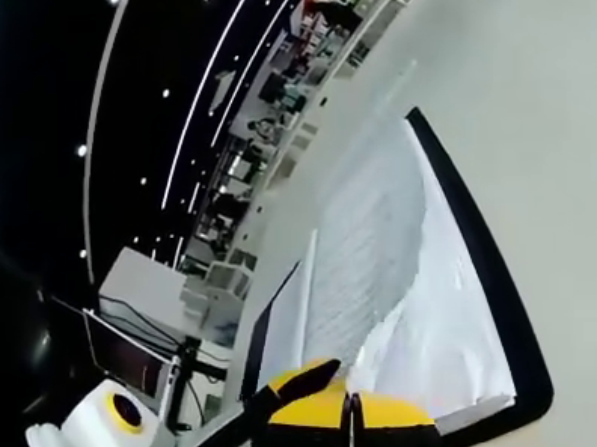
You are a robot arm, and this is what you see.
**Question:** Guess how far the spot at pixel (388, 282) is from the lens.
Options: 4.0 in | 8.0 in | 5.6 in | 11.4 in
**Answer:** 8.0 in

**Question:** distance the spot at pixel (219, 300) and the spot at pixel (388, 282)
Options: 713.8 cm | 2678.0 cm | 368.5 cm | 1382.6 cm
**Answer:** 368.5 cm

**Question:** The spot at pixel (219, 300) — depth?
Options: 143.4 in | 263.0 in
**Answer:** 143.4 in

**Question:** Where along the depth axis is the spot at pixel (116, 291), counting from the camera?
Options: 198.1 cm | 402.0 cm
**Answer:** 402.0 cm

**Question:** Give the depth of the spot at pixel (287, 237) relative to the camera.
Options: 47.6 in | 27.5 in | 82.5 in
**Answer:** 27.5 in

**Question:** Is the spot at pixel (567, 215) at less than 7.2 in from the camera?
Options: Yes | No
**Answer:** Yes

